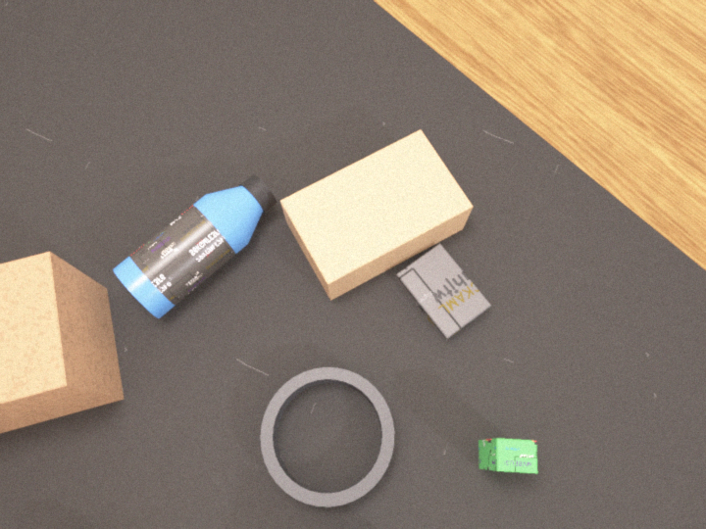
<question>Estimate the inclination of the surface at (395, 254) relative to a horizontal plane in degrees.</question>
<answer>90 deg</answer>
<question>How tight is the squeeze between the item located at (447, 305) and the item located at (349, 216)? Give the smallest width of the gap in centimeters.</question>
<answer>0.4 centimeters</answer>
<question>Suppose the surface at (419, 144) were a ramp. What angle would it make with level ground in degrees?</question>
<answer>0 deg</answer>
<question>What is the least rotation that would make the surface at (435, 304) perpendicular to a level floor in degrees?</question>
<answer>90 deg</answer>
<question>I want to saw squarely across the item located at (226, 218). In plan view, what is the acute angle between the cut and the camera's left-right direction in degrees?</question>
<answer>49 deg</answer>
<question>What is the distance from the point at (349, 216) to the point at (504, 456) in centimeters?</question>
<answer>19.4 centimeters</answer>
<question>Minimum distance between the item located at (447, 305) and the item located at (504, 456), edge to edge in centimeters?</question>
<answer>7.5 centimeters</answer>
